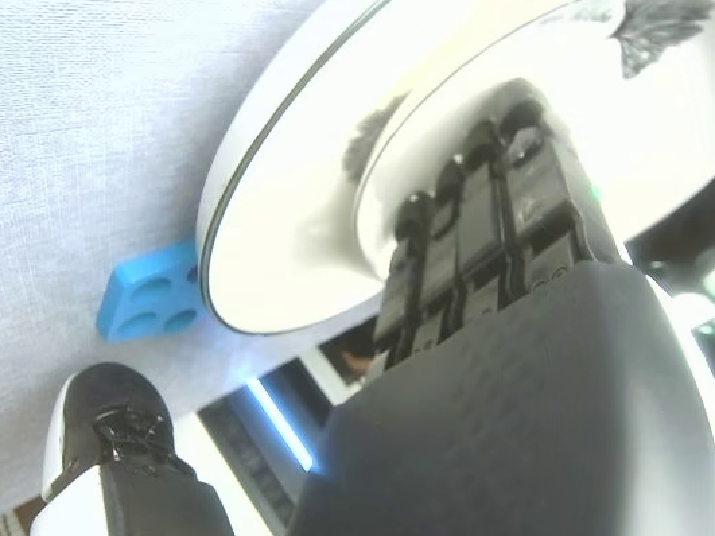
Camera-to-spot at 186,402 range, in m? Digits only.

0.303

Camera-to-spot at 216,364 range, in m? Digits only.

0.281

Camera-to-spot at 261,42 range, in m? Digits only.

0.114

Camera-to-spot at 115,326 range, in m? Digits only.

0.163

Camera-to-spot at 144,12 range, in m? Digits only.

0.091

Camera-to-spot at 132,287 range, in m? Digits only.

0.152

